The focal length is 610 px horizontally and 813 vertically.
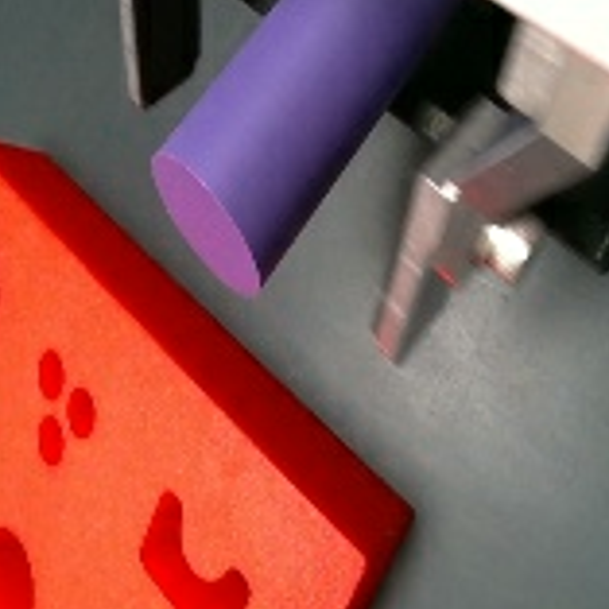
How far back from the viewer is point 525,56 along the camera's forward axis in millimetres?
104

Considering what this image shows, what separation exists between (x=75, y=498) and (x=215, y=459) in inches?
2.73

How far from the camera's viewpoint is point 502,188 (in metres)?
0.11

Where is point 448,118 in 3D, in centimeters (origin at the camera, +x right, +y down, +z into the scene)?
(3.6, -3.6, 16.1)

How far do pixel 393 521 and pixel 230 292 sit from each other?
9.8 centimetres

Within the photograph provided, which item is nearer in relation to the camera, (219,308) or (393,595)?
(393,595)

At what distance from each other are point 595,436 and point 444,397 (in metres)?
0.05

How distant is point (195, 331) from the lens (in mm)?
237

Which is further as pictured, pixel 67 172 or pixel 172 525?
pixel 67 172

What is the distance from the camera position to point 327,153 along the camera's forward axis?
134mm

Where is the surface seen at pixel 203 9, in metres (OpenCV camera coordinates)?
(-0.044, -0.097, 0.263)

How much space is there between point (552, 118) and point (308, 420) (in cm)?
14.9

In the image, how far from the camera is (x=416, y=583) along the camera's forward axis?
0.732 ft

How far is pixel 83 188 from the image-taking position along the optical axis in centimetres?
29.5

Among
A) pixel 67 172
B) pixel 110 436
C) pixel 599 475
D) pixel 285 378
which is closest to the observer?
pixel 599 475

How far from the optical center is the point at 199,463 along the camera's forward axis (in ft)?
0.67

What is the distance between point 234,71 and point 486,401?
0.13 m

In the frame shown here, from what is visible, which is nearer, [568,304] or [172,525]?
[568,304]

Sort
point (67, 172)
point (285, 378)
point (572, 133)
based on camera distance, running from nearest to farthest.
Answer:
point (572, 133)
point (285, 378)
point (67, 172)

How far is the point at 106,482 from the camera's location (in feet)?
0.73

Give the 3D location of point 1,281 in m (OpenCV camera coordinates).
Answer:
(-0.131, -0.008, 0.249)

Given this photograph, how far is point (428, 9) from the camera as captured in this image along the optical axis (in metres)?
0.15
